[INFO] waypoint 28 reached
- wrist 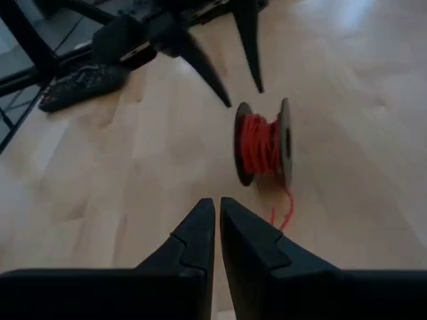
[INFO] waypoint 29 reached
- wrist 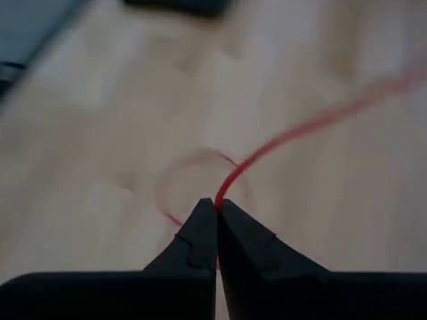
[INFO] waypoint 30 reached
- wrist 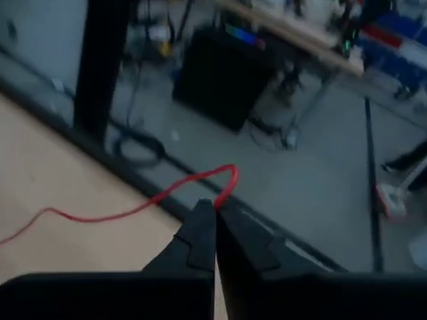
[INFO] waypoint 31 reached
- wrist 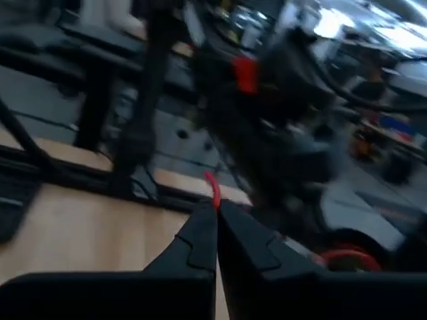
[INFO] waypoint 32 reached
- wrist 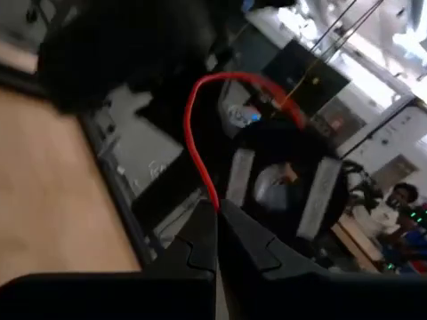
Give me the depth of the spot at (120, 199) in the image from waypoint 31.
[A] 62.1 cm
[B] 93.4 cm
A
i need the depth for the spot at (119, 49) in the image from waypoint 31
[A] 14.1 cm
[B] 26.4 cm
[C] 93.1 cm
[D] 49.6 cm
C
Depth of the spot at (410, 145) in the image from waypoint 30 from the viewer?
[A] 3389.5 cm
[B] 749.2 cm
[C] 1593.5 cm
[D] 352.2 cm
D
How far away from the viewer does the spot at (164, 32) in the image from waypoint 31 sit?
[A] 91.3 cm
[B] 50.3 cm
B
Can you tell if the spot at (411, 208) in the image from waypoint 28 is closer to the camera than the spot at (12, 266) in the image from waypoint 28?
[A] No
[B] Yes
B
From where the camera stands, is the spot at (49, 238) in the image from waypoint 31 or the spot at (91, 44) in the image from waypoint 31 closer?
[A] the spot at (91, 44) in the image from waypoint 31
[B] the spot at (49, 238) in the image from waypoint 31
B
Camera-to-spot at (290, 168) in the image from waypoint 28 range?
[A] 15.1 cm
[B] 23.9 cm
B
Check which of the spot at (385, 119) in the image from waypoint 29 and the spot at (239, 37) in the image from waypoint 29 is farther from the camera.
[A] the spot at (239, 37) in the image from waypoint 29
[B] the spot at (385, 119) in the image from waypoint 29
A
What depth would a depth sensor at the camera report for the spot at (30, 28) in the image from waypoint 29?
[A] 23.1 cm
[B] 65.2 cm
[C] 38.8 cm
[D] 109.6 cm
C
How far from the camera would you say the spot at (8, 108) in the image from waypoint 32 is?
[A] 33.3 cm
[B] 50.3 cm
B
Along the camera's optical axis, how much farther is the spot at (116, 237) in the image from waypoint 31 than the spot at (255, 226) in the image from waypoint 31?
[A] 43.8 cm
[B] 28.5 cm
A
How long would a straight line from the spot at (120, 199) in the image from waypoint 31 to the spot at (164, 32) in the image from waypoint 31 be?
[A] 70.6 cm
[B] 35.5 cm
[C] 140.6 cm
B
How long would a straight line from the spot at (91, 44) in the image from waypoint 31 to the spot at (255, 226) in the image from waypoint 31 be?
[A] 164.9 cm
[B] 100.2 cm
B
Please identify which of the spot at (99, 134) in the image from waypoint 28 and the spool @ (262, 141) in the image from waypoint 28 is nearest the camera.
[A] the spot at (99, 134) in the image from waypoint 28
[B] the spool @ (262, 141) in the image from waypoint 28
B
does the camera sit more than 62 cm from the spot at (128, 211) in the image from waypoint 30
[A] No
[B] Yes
A
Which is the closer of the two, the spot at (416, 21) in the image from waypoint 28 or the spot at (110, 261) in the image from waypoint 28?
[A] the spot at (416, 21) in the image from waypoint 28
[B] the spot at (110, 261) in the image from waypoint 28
B
